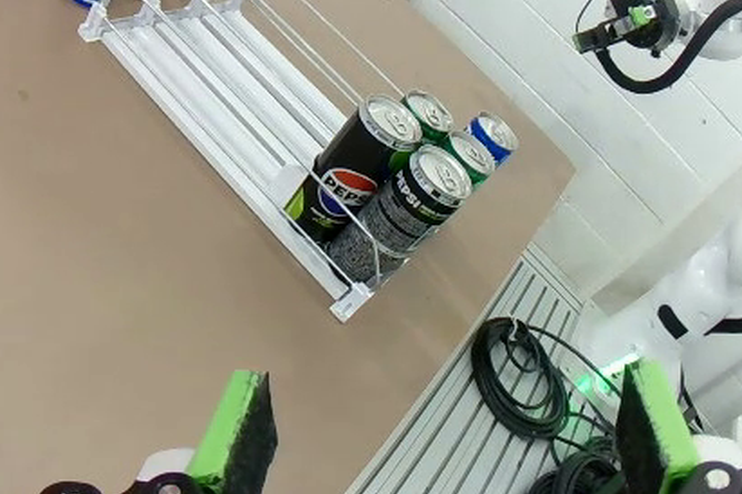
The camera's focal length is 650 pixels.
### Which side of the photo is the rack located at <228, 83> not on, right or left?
Right

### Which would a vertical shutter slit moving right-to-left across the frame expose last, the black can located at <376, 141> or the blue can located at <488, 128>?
The black can

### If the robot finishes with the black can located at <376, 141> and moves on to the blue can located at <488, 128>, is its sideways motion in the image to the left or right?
Right

